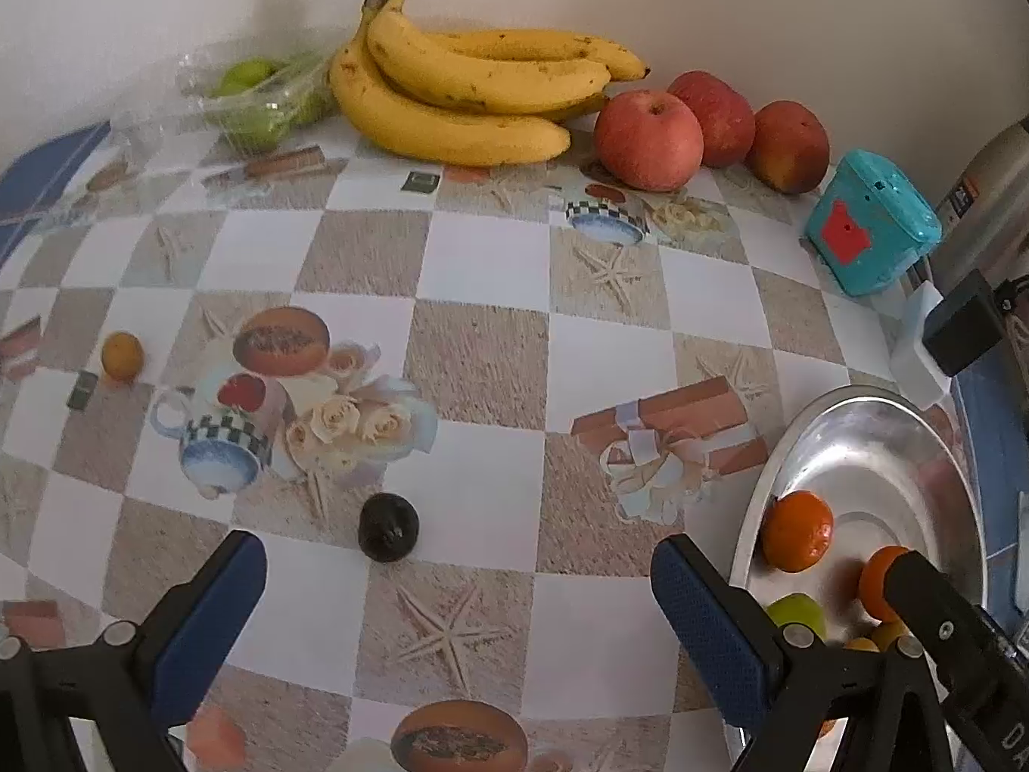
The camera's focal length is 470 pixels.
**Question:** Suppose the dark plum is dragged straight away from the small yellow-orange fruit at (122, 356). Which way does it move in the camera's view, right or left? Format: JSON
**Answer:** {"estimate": "right"}

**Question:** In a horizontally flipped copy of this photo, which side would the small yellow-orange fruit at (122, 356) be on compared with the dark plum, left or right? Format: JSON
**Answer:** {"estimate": "right"}

